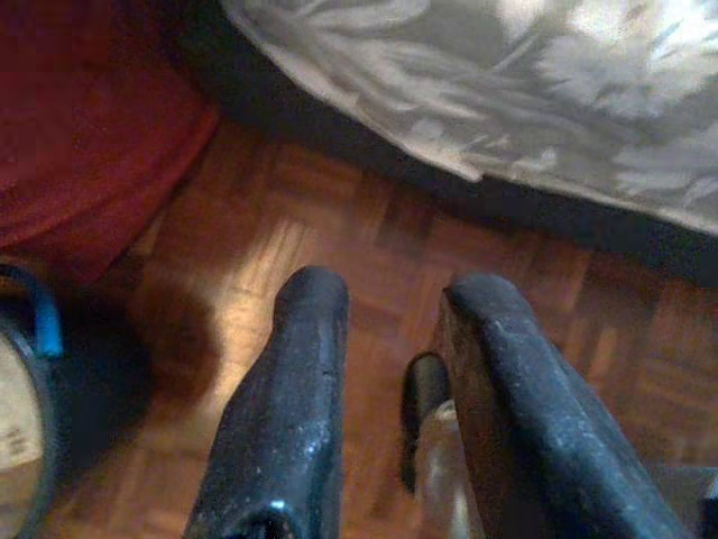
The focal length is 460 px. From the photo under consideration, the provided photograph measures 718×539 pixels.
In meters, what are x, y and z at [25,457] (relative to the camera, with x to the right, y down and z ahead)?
(-0.366, 0.207, 0.503)

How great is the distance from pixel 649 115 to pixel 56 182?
0.55 metres

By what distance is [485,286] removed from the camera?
3.53 inches

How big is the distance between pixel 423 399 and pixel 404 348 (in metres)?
0.08

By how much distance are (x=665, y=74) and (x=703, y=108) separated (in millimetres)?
40

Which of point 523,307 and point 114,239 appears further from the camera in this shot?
point 114,239

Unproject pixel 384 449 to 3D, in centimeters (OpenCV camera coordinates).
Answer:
(3.9, 26.3, 66.4)

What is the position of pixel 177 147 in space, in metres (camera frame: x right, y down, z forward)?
(-0.233, -0.159, 0.588)

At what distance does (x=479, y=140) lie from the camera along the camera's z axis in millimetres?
434

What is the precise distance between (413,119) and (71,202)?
38.1 cm

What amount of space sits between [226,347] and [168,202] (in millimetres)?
230

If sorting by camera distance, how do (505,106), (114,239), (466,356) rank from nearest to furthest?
1. (466,356)
2. (505,106)
3. (114,239)

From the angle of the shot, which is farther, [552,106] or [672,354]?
[672,354]

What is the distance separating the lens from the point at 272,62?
433 millimetres

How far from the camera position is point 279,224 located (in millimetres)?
676

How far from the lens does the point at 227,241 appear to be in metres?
0.67

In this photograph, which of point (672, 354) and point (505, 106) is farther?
point (672, 354)

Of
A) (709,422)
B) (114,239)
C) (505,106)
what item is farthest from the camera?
(709,422)

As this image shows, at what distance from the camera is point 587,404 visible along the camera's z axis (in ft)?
0.20

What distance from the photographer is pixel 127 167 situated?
53.7cm

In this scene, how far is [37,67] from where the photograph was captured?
0.39 m

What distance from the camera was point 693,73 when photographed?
29.6cm

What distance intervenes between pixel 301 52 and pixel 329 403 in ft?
1.30
